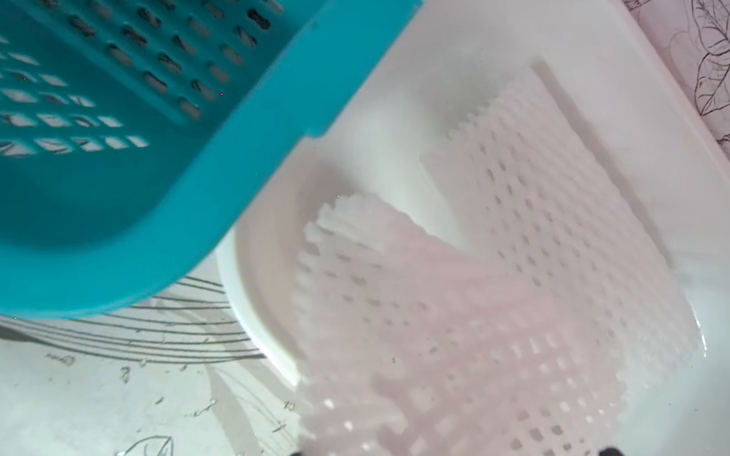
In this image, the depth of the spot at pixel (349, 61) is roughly 4.0 in.
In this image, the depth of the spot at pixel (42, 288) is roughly 3.9 in.
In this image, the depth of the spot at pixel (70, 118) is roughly 6.3 in.
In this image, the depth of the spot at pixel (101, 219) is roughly 4.4 in.
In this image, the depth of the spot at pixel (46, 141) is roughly 5.5 in.
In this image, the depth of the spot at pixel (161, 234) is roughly 4.0 in.
